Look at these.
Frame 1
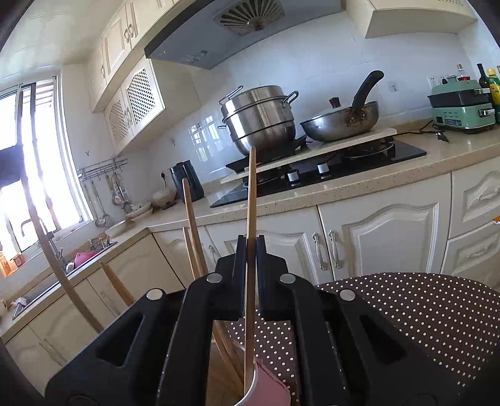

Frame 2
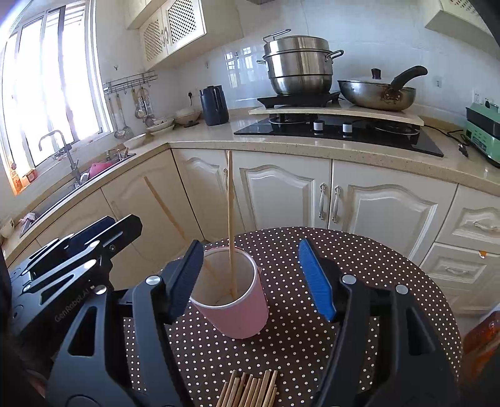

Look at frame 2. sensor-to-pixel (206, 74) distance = 127.1 cm.
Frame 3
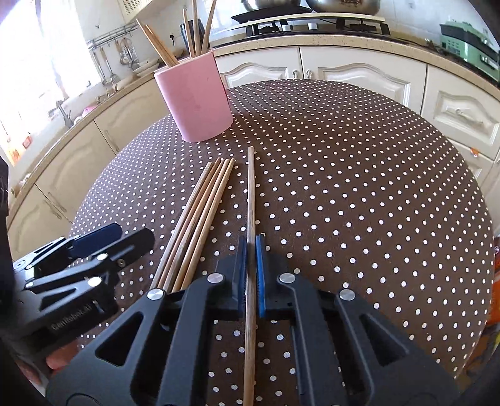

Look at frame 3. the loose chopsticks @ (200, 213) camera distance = 16.1 cm.
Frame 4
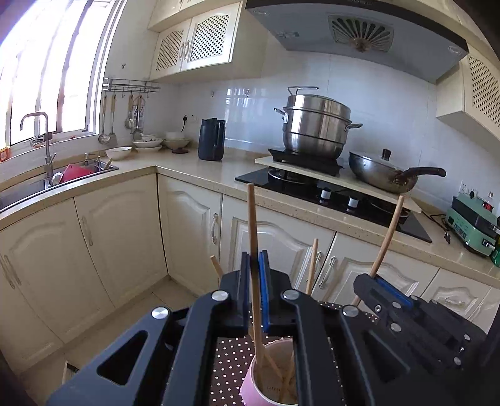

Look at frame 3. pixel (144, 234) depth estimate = 12.3 cm.
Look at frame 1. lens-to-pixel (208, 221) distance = 66.8 cm.
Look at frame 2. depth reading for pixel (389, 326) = 4.9 cm.
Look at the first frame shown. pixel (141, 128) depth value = 104.2 cm.
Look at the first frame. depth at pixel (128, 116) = 106.0 cm.
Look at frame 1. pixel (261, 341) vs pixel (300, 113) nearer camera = Pixel (261, 341).
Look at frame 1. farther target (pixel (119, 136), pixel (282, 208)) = Pixel (119, 136).
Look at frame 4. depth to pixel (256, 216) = 65.0 cm.
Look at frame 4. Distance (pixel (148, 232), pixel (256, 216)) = 62.6 cm.
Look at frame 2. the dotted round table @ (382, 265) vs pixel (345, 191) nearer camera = The dotted round table @ (382, 265).
